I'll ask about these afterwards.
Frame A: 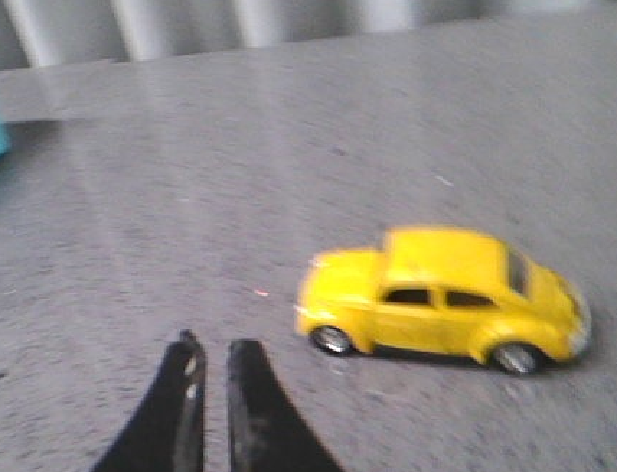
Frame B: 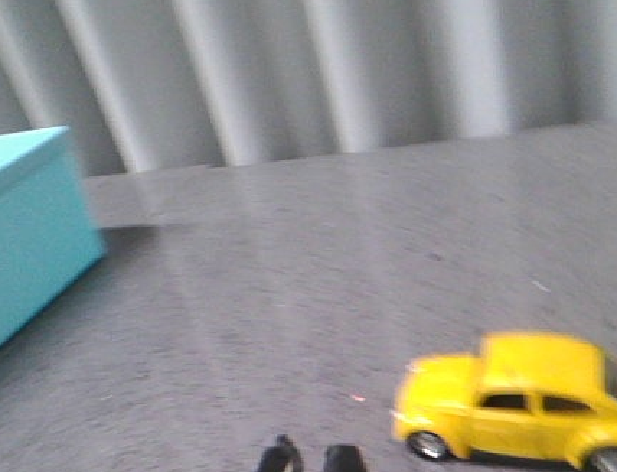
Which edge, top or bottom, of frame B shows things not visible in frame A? top
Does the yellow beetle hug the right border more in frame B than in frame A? yes
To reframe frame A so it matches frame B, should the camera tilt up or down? up
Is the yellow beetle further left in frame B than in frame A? no
